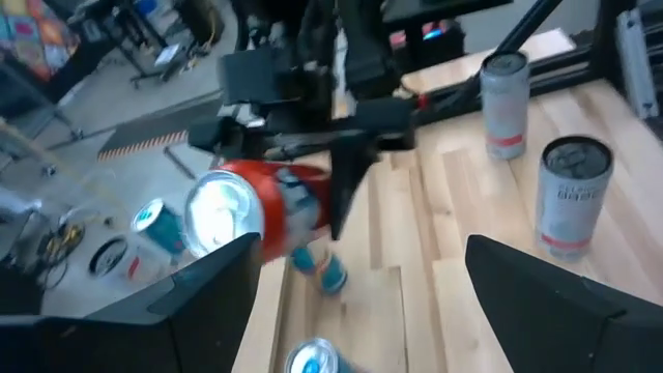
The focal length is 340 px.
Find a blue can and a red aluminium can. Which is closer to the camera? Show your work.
Blue can: pixel (157, 221), depth ≈ 45.3 cm
Red aluminium can: pixel (261, 197), depth ≈ 18.1 cm
Compare the depths: 18.1 < 45.3
Closer to the camera: red aluminium can
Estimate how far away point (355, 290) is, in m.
0.473
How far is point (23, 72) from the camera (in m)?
4.284
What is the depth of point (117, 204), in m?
2.555
